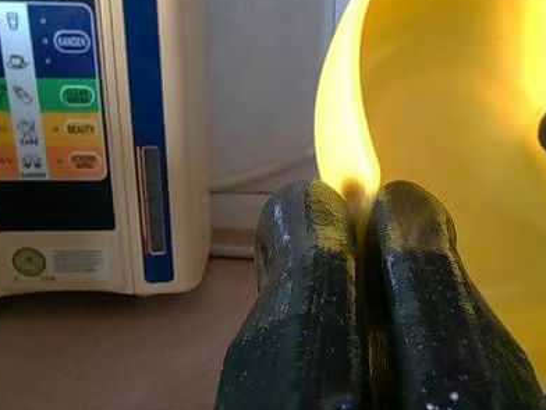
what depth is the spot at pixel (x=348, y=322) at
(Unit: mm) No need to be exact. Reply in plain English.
Roughly 64 millimetres.
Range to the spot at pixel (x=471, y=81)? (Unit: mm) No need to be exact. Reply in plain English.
It's roughly 182 millimetres from the lens.
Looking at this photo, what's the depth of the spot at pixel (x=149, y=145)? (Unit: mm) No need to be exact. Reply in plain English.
336 millimetres.
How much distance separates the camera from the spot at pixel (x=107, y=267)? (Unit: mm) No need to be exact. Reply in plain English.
About 359 millimetres.
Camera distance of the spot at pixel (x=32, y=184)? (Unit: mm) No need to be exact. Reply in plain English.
Around 340 millimetres.
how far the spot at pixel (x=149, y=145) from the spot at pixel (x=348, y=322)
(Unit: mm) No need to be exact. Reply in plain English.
Best guess: 288 millimetres.
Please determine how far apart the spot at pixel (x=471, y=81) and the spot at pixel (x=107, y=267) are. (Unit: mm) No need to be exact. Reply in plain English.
About 258 millimetres.
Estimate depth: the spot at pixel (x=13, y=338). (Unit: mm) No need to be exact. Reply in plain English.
359 millimetres from the camera.
